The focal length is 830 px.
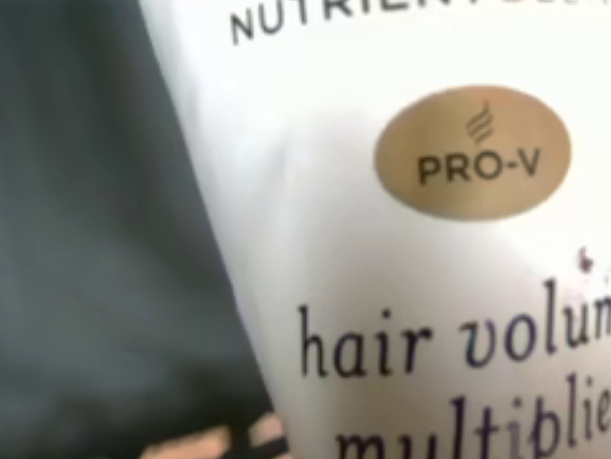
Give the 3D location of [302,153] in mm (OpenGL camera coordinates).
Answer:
(0, 7, -78)

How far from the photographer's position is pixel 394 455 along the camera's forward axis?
3.07 inches

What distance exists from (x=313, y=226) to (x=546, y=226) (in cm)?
2.2

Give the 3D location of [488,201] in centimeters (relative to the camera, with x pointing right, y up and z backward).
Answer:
(1.6, 0.2, -7.3)

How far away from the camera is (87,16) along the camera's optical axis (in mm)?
250

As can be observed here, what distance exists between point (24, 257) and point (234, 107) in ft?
0.66

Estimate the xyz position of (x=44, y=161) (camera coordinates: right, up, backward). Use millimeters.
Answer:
(-75, 21, -260)

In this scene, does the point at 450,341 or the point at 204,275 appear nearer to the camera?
the point at 450,341

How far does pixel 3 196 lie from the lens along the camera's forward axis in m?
0.26

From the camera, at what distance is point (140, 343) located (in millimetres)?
276

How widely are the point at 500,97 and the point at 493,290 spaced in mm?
18

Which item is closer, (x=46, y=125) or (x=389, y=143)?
(x=389, y=143)

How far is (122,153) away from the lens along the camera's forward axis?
0.26 metres

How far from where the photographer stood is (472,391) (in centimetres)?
7.5

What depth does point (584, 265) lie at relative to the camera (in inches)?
2.93

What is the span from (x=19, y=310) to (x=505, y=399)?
0.719 feet

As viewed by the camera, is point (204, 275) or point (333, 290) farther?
point (204, 275)

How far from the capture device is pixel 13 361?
27.2 centimetres

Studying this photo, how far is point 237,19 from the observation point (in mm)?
78
